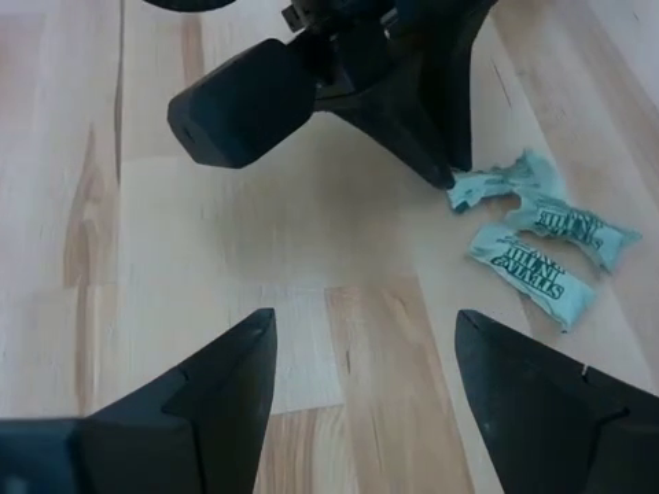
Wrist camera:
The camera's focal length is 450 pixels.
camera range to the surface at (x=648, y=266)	8.3 inches.
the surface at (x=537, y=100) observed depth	9.8 inches.
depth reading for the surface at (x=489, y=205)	8.6 inches.
